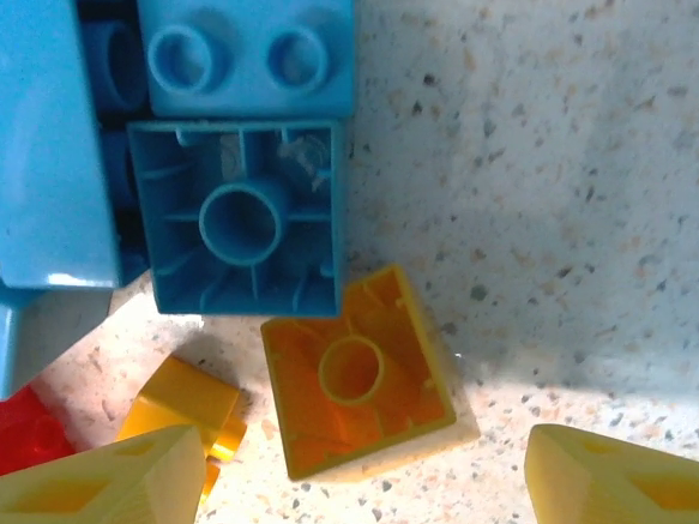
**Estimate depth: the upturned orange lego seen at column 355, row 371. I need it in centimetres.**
9 cm

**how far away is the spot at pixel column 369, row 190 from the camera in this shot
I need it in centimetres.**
9 cm

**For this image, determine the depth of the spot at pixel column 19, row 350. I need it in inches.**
3 in

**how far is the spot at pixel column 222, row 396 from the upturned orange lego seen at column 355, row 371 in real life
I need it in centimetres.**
4 cm

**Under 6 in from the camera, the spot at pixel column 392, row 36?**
yes

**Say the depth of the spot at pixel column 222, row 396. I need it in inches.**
4 in

